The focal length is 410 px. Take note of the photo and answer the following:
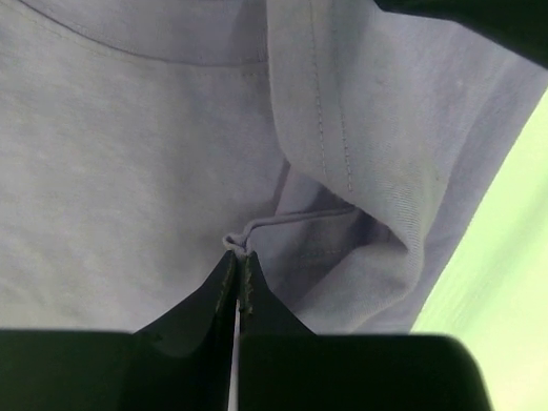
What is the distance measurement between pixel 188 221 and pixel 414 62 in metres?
0.10

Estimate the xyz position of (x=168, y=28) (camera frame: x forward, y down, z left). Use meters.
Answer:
(0.132, -0.057, 0.034)

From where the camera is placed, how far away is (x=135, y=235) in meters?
0.15

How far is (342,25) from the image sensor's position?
0.12 meters

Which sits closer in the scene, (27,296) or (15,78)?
(15,78)

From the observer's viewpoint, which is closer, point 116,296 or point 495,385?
point 116,296

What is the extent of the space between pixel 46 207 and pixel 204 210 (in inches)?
2.24

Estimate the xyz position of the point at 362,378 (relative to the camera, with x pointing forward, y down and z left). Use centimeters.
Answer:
(3.2, 1.3, -0.7)

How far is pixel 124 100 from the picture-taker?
137 mm

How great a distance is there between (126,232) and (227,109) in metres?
0.06

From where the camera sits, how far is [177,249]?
0.16 m

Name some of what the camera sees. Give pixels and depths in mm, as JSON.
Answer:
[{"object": "purple shirt", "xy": [78, 166], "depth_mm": 142}]

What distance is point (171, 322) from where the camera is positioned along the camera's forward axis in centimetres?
8.3

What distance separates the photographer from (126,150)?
5.63 inches

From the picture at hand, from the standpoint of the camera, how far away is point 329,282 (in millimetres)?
151

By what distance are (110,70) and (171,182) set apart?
0.139ft

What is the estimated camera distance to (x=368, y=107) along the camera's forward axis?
0.12 meters

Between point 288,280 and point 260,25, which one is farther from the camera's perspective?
point 288,280
